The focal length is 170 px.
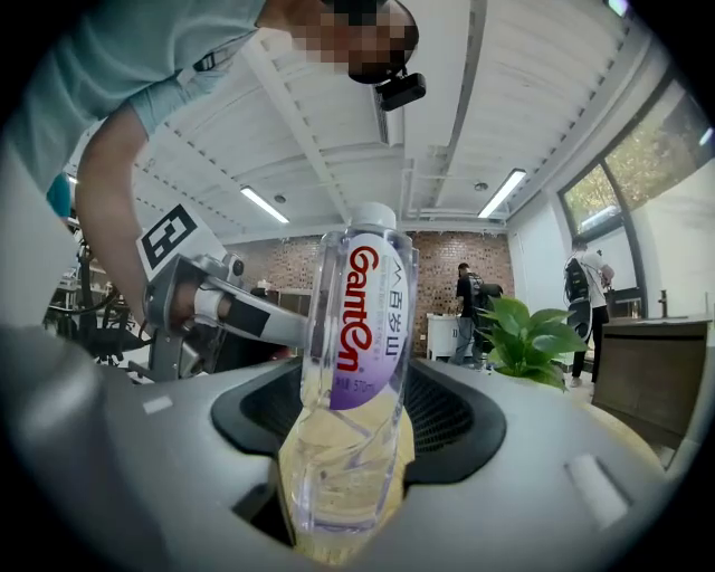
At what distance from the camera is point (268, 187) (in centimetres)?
270.7

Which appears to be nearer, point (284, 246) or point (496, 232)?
point (496, 232)

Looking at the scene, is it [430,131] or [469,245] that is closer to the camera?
[430,131]

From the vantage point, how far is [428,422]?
0.069 metres

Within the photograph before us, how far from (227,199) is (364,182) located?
293.8cm

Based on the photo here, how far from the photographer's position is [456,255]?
3.071 metres

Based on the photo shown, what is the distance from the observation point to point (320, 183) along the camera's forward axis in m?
2.670

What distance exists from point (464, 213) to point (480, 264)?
41.45 inches

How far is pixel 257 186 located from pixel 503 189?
3990 mm

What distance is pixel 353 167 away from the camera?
7.508 ft

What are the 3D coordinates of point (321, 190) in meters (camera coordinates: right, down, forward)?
(-0.646, -1.603, 2.860)

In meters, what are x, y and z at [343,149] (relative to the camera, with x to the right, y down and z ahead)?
(-0.175, -1.741, 1.957)

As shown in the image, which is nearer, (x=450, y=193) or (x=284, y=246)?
(x=450, y=193)

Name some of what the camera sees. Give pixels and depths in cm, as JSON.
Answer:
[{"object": "bottle", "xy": [359, 358], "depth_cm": 7.0}]

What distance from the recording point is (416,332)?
2992 mm

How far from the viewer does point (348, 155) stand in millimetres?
2079

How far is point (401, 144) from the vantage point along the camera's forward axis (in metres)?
1.817

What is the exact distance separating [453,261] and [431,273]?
500 millimetres
